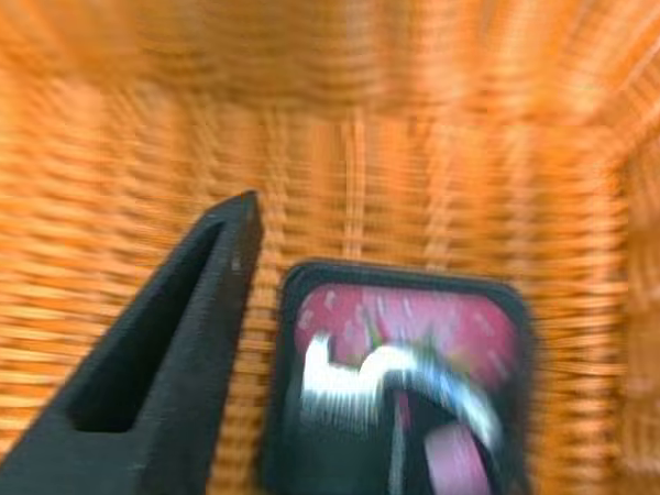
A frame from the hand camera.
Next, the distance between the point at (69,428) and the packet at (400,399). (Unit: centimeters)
4.9
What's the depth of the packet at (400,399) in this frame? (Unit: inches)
4.5
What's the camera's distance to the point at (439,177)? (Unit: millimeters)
217
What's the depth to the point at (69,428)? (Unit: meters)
0.087
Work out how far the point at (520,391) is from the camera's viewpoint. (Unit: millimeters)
111
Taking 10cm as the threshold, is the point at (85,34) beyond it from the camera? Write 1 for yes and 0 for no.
1
